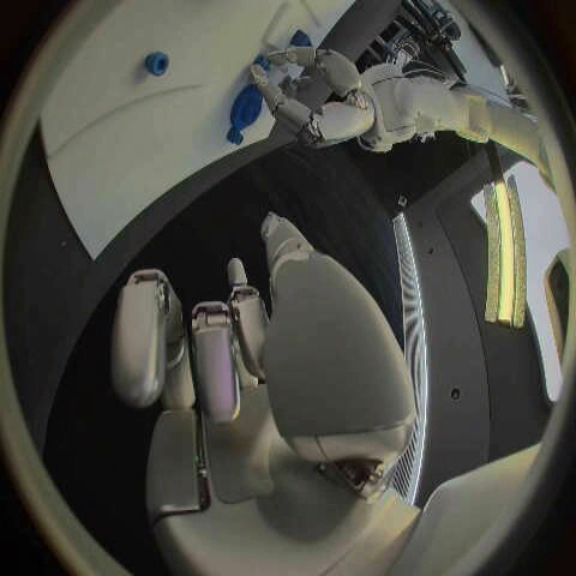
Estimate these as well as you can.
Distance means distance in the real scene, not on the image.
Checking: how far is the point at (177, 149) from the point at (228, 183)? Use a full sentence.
The estimated distance from the point at (228, 183) to the point at (177, 149) is 7.5 in.

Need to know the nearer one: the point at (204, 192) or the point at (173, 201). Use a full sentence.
Of the two, the point at (204, 192) and the point at (173, 201), the one nearest the camera is the point at (173, 201).

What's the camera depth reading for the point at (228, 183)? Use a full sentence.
Relative to the camera, the point at (228, 183) sits at a depth of 12.5 in.

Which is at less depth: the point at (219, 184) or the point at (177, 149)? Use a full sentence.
Of the point at (219, 184) and the point at (177, 149), nearest the camera position is the point at (177, 149).

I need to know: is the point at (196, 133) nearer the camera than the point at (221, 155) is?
Yes.

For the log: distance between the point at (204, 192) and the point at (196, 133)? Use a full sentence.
A straight line from the point at (204, 192) to the point at (196, 133) would be 5.3 in long.

